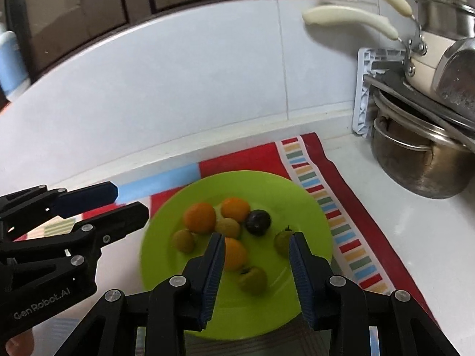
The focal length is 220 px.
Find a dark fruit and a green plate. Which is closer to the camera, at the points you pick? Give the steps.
Dark fruit: at (258, 221), depth ~ 23.8 cm
Green plate: at (240, 315), depth ~ 17.6 cm
Comparison: 17.6 < 23.8
Closer: green plate
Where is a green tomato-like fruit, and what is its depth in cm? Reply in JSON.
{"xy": [252, 280], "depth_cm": 18.8}
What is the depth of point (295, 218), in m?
0.252
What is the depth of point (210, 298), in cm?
7.8
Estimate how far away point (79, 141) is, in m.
0.274
